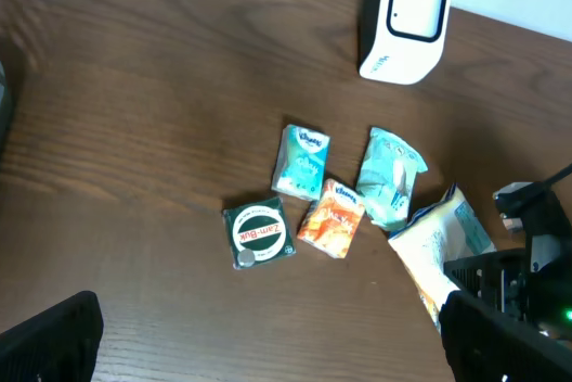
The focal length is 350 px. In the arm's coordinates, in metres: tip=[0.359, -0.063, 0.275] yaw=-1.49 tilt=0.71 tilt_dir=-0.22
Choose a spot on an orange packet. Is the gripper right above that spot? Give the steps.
Orange packet: pixel (336, 213)
Spot straight below the gripper: (199, 277)
Gap right in the image ≈ 0.138 m
Gap up in the image ≈ 0.068 m
Image right, in the arm's axes = (cos(yaw), sin(yaw)) = (cos(-1.49), sin(-1.49)) = (0.081, -0.997)
Image up, in the arm's axes = (-sin(yaw), cos(yaw)) = (0.997, 0.081)
Move = gap right · image right + gap up · image up = 0.138 · (0.081, -0.997) + 0.068 · (0.997, 0.081) = (0.079, -0.132) m
Target = tip + move = (0.359, -0.063) + (0.079, -0.132) = (0.438, -0.195) m
Distance to move = √(0.079² + (-0.132)²) = 0.154 m
Lined up (within 0.02 m)? 0.154 ≥ 0.02, so no
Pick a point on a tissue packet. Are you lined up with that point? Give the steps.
Tissue packet: pixel (302, 154)
Spot straight below the gripper: (199, 277)
Gap right in the image ≈ 0.101 m
Gap up in the image ≈ 0.129 m
Image right, in the arm's axes = (cos(yaw), sin(yaw)) = (cos(-1.49), sin(-1.49)) = (0.081, -0.997)
Image up, in the arm's axes = (-sin(yaw), cos(yaw)) = (0.997, 0.081)
Move = gap right · image right + gap up · image up = 0.101 · (0.081, -0.997) + 0.129 · (0.997, 0.081) = (0.137, -0.090) m
Target = tip + move = (0.359, -0.063) + (0.137, -0.090) = (0.496, -0.153) m
Distance to move = √(0.137² + (-0.090)²) = 0.164 m
Lined up (within 0.02 m)? 0.164 ≥ 0.02, so no
